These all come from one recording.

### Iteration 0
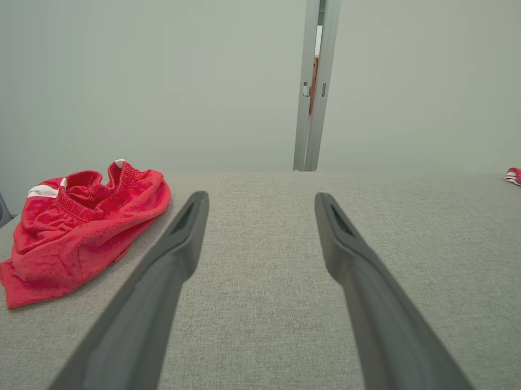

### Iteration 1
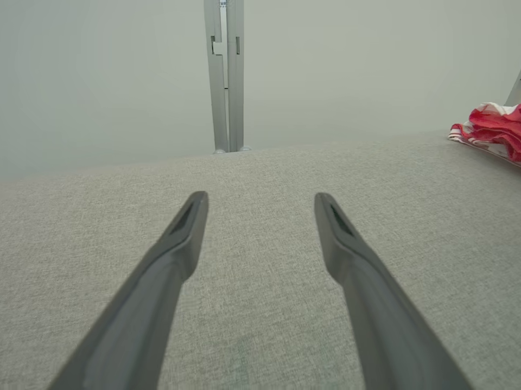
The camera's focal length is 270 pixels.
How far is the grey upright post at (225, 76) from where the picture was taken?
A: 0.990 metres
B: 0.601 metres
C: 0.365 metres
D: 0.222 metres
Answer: B
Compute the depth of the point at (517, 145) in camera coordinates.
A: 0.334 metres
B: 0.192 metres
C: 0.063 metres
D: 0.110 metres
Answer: A
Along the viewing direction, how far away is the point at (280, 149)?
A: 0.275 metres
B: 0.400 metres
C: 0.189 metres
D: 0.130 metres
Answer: B
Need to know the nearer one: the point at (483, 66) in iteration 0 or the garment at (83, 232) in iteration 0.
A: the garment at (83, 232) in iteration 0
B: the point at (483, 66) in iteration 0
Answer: A
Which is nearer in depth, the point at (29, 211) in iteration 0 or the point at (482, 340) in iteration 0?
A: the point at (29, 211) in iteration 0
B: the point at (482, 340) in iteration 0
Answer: B
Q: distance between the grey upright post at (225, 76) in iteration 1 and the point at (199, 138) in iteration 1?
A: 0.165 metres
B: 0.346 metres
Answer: A
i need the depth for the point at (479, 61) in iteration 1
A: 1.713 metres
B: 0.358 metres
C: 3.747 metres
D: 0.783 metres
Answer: D
